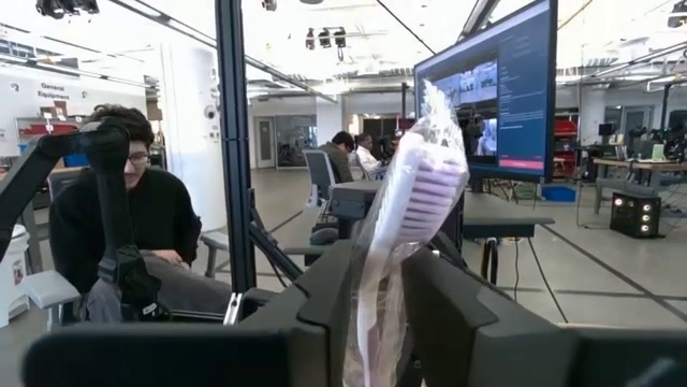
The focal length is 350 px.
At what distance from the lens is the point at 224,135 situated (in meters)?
0.579

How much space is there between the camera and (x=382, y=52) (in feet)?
16.959

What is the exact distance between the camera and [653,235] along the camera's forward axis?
13.291 feet

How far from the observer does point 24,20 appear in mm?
4133

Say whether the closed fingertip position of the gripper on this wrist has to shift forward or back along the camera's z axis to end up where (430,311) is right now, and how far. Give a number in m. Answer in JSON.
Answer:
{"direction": "back", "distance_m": 0.029}

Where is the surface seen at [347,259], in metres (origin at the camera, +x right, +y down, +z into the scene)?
(0.001, 0.017, 0.089)

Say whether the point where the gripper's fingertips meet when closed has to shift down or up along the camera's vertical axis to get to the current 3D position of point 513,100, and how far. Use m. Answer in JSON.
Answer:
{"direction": "up", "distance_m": 0.257}

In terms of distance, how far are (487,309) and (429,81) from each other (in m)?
1.320

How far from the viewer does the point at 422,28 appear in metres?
4.709

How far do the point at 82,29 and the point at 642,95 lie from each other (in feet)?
25.734

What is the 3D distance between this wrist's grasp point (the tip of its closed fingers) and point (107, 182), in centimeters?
70.2

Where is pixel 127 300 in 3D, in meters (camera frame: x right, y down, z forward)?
(-0.420, 0.206, 0.673)

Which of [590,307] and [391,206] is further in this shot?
[590,307]

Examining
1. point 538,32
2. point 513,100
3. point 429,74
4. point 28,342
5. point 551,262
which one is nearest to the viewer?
point 538,32

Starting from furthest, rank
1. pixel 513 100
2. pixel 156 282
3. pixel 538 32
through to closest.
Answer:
1. pixel 513 100
2. pixel 538 32
3. pixel 156 282

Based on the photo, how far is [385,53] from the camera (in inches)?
203.56

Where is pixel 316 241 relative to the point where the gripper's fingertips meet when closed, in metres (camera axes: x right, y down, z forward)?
(-0.090, 0.119, 0.923)

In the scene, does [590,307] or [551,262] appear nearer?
[590,307]

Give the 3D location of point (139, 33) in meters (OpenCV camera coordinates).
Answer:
(-2.569, -2.021, 4.349)

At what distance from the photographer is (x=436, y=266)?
3.36 inches

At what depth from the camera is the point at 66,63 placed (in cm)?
452.0

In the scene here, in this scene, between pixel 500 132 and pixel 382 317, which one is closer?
pixel 382 317

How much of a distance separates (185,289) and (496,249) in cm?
120.9

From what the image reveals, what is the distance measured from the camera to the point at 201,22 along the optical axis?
3.783 meters

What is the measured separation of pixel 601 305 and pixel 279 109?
459.0 centimetres

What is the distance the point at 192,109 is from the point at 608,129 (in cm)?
580.4

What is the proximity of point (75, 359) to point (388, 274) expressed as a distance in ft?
0.249
